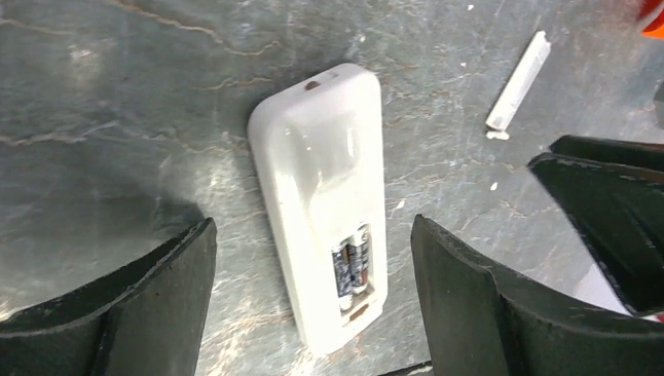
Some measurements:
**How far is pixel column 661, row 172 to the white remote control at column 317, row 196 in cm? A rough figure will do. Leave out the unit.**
16

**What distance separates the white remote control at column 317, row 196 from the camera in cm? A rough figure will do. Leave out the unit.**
15

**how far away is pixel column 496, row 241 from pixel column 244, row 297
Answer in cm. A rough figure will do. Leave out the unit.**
23

